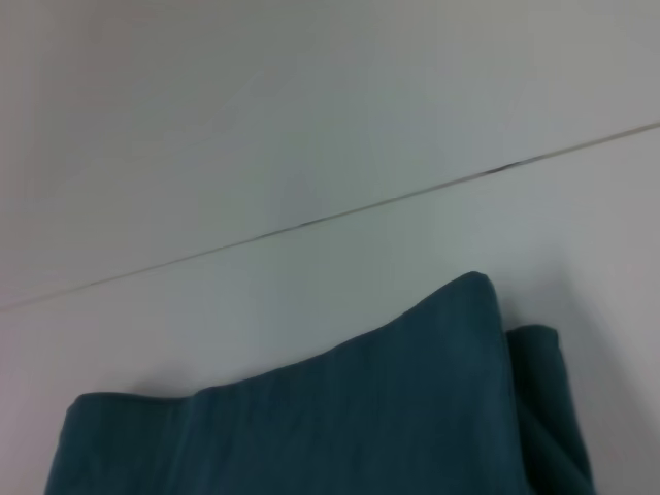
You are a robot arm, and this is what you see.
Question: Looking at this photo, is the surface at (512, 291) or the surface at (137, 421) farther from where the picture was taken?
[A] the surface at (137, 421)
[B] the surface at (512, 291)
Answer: A

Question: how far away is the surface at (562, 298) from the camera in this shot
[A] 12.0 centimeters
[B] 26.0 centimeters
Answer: B

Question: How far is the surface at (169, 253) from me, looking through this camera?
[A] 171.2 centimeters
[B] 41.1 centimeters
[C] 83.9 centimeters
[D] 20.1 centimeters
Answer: B

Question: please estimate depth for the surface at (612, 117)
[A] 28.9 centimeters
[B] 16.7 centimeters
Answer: A

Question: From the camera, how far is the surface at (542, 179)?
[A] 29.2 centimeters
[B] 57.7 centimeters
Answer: A

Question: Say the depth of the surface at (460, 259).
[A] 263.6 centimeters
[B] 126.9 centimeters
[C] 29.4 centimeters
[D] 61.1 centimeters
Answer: C

